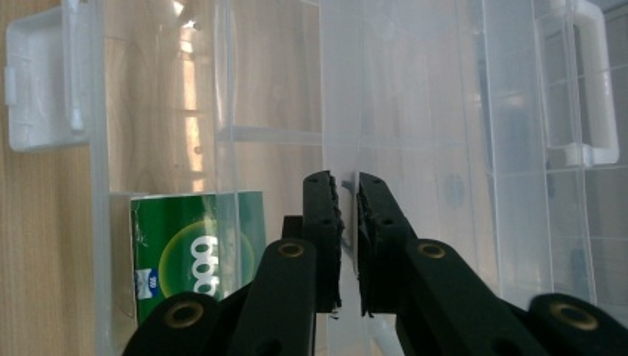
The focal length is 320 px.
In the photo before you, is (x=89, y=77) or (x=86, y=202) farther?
(x=86, y=202)

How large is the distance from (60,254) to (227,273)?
12.1cm

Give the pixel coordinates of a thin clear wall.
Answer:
(349, 215)

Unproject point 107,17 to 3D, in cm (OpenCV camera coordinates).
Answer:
(-15.4, -12.0, 23.8)

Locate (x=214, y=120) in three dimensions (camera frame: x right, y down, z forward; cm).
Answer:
(-8.4, -4.8, 27.1)

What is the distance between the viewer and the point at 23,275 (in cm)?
20.0

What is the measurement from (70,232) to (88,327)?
0.214ft

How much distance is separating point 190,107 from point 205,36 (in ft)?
0.216

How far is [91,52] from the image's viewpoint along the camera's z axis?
0.471ft

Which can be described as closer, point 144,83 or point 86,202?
point 86,202

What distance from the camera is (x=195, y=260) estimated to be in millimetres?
177

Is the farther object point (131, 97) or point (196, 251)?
point (131, 97)

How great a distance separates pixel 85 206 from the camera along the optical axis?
0.723 feet

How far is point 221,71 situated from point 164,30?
54mm

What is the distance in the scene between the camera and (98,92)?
0.145m

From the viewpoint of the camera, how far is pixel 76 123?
0.458 feet

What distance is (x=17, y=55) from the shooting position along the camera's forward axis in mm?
164

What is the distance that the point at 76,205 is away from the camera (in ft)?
0.715
